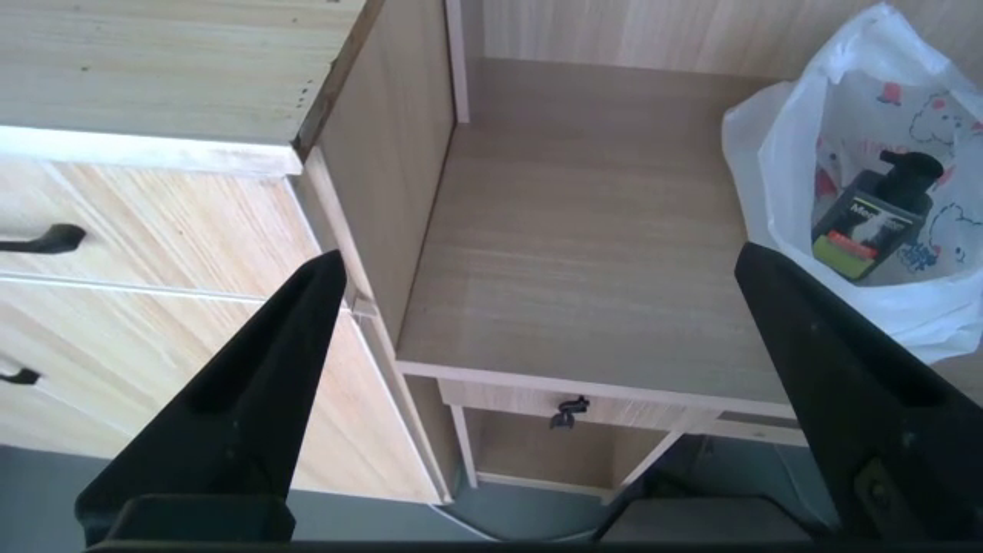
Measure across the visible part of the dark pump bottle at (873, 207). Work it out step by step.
True size ≈ 6.7 cm
Edges: (848, 186), (909, 237)
Size in pixels = √((909 - 848)² + (237 - 186)²) = 80 px
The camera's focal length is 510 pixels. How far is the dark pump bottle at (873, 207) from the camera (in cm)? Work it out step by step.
Distance from the camera = focal length · true size / size in pixels = 510 · 6.7 / 80 = 42.7 cm
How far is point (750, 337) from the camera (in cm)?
46.9
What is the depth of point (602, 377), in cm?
44.7
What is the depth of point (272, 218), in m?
0.283
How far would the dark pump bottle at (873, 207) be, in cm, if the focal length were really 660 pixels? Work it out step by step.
Distance from the camera = focal length · true size / size in pixels = 660 · 6.7 / 80 = 55.3 cm
